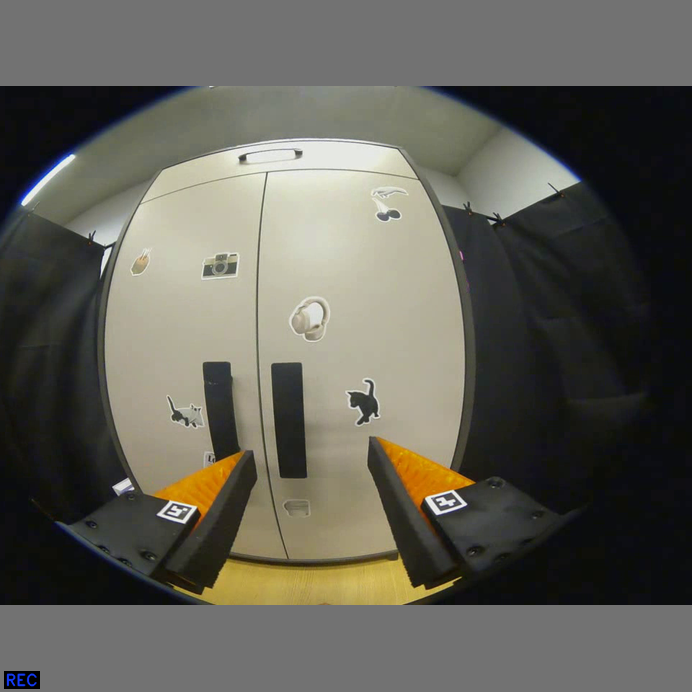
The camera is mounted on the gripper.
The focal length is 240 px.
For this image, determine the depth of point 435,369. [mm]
Approximately 277 millimetres.
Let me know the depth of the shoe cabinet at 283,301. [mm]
Approximately 255 millimetres.
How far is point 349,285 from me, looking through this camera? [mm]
Approximately 266 millimetres.
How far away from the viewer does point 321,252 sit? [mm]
Approximately 263 millimetres.
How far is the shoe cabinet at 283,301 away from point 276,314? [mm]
Approximately 18 millimetres.
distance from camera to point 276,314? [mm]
Approximately 253 millimetres.
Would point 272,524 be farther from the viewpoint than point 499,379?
No.
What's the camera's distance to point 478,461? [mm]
Approximately 788 millimetres.
